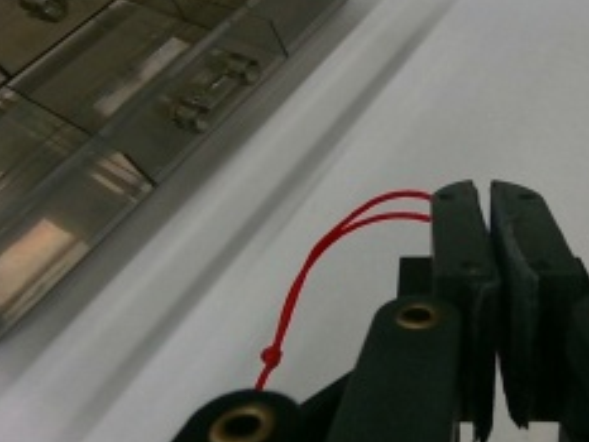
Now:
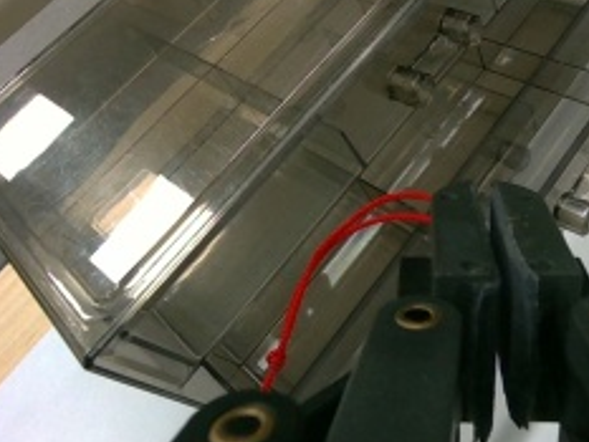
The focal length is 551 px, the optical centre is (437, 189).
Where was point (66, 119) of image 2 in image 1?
out of view
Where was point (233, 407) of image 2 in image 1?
on the gripper
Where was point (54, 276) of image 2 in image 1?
out of view
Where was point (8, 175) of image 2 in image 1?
out of view
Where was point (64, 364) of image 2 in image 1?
out of view
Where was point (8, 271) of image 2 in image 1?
out of view
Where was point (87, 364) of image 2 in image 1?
out of view
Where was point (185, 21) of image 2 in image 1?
out of view
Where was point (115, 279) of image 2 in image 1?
out of view
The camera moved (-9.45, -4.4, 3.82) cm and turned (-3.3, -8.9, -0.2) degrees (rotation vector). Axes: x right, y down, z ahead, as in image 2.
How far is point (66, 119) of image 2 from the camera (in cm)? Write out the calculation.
Same point in image 1: out of view, so can't triangulate
Estimated depth ≈ 19.2 cm
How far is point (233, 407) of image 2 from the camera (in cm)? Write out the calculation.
Same point in image 1: it moves with the camera, so can't triangulate
Estimated depth ≈ 5.9 cm
